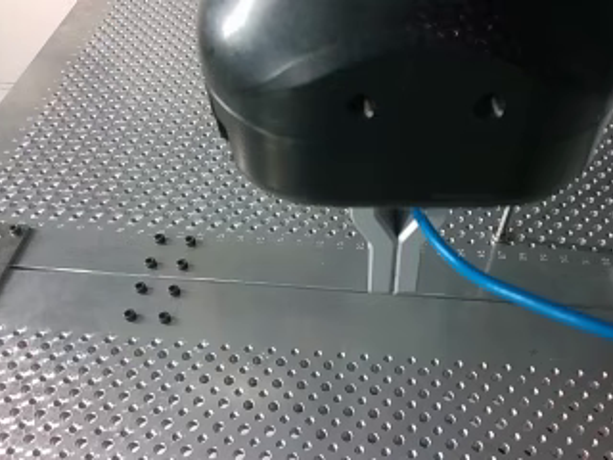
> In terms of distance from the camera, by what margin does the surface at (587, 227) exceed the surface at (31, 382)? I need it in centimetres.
Around 9.0 cm
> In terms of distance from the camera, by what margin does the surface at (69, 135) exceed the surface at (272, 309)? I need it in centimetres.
Around 17.6 cm
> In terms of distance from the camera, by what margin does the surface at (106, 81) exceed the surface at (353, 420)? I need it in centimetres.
Around 32.2 cm
